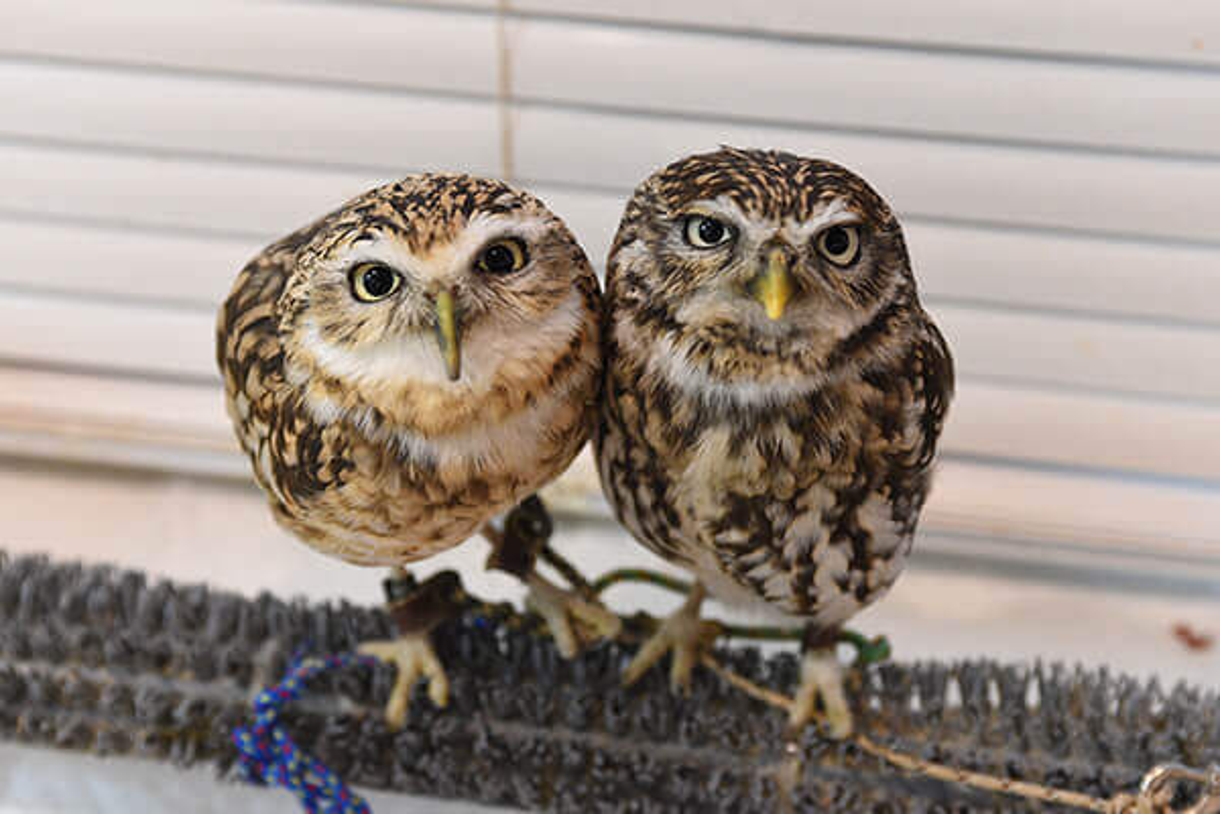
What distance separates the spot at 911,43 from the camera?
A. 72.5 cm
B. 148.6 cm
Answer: A
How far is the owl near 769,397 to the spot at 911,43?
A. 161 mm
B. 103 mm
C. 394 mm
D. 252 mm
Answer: D
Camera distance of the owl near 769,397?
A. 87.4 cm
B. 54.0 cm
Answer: B
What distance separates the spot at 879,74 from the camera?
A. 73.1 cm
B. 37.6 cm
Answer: A
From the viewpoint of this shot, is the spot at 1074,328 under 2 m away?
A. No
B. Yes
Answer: B
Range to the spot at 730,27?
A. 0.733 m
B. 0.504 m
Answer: A
